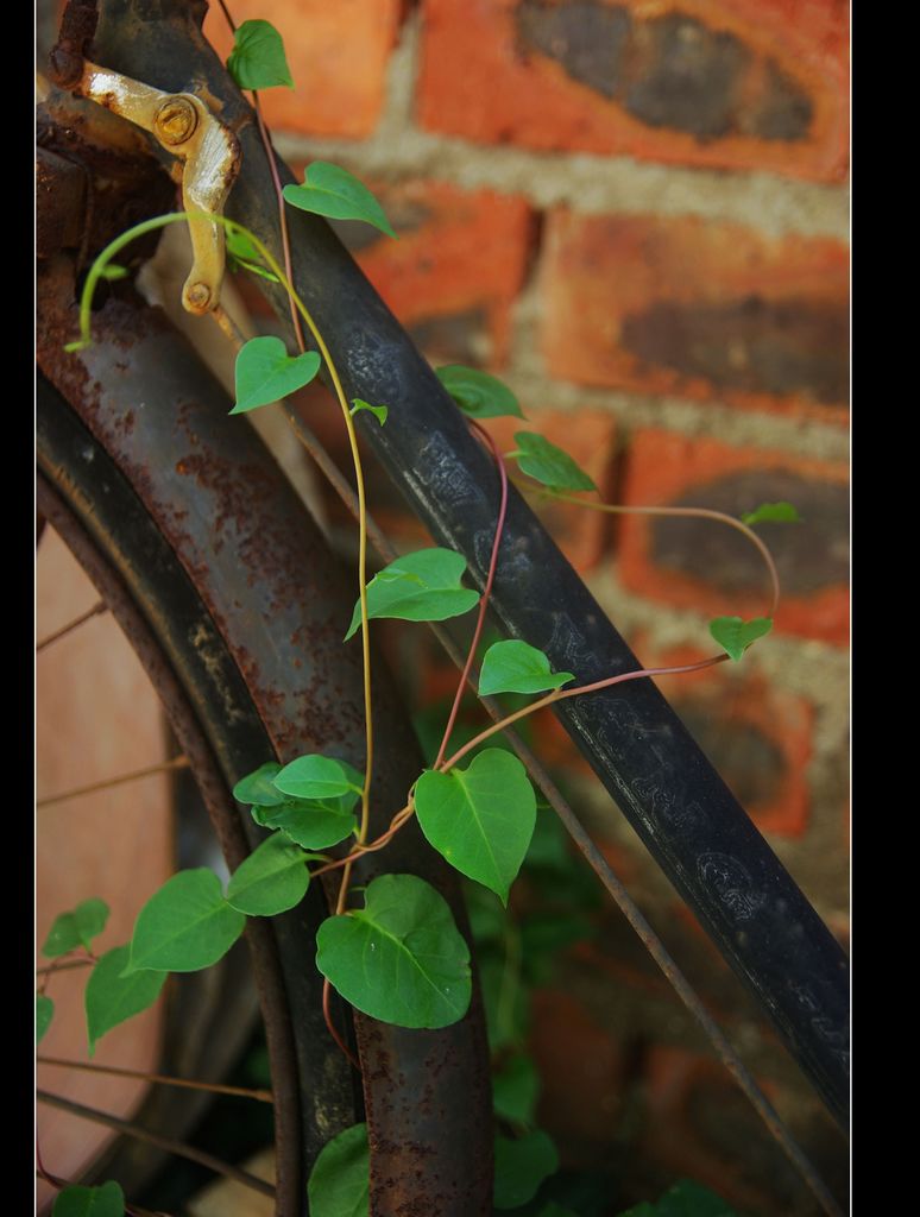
How much length does the reddish vine stem at (486, 591) have? Tell me briefly.
10.0 cm.

Looking at the picture, what's the actual width of the heart-shaped green leaf at (479, 817)? Tell me briefly.
About 3.8 cm.

open gripper how much for the reddish vine stem at (486, 591)? Tell me briefly.
I'd put it at 0.2 cm.

how long the rusty metal clamp at (196, 159) in real life
Tell me briefly.
Best guess, 7.5 cm.

